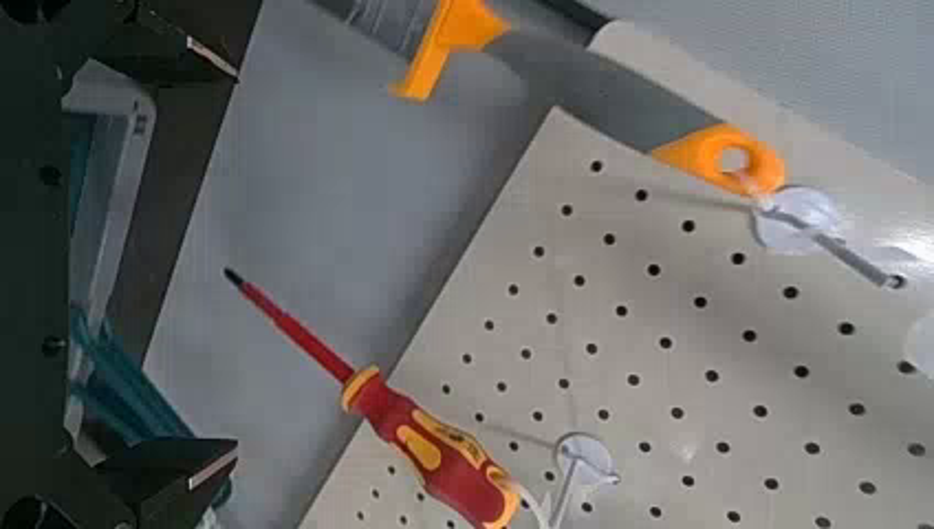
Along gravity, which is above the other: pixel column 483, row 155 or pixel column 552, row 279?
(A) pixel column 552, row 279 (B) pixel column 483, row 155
A
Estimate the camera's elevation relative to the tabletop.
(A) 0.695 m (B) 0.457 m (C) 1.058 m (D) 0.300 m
D
